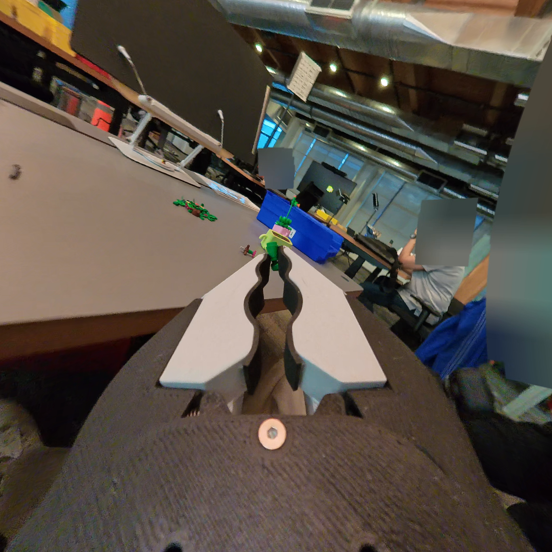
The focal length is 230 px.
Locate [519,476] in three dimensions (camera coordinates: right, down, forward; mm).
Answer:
(330, 272, 314)

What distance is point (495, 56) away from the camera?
2.000 m

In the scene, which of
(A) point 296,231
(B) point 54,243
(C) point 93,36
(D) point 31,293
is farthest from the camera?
(A) point 296,231

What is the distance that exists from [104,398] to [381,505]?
67 mm

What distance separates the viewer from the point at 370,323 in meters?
0.084

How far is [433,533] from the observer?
0.038 metres

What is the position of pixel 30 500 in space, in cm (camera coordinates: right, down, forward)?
(-34.6, 31.7, 32.7)

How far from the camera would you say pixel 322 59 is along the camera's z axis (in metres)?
4.756

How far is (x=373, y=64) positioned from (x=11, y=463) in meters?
5.913

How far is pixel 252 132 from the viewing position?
739mm

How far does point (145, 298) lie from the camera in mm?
206

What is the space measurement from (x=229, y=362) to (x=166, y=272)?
219mm

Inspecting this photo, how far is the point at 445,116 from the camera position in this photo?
4180mm

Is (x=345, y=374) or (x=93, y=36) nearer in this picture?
(x=345, y=374)

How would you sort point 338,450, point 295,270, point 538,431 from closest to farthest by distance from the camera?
point 338,450 → point 295,270 → point 538,431

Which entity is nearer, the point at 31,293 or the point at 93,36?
the point at 31,293

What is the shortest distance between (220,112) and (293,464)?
2.598 feet

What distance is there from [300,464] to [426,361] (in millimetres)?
1991

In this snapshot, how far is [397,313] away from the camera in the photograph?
1869 mm

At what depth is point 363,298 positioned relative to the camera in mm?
2053

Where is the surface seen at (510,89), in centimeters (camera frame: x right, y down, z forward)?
(289.1, -229.5, 284.9)

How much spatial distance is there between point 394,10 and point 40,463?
3.866 m

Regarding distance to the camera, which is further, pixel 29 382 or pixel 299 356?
pixel 29 382
